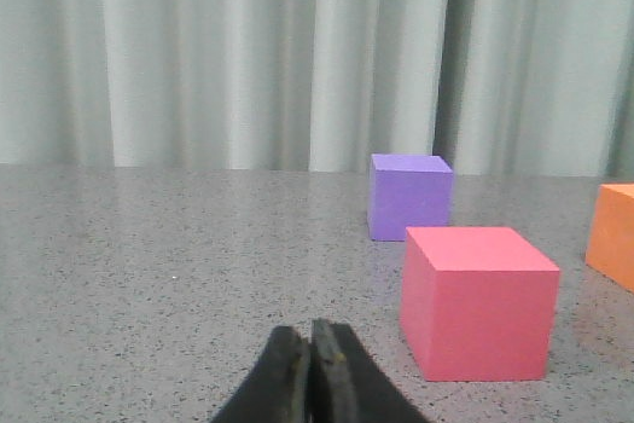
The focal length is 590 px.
If you swept your eyes down from the top edge of the picture, which of the purple block at (411, 186) or the pinkish-red block at (478, 287) would you come to first?
(A) the pinkish-red block
(B) the purple block
Answer: (B)
Using the usual image convention with the origin at the top-left corner, which has a smaller row index: the pinkish-red block at (478, 287) or the purple block at (411, 186)?
(A) the pinkish-red block
(B) the purple block
Answer: (B)
For a time-of-flight sensor at the lens, would the purple block at (411, 186) or the pinkish-red block at (478, 287) return its echo later? Pick the purple block at (411, 186) or the pinkish-red block at (478, 287).
(A) the pinkish-red block
(B) the purple block
Answer: (B)
If the goal is to get the pinkish-red block at (478, 287) nearer the photo's vertical midline, should I tap its right or left side?
(A) right
(B) left
Answer: (A)
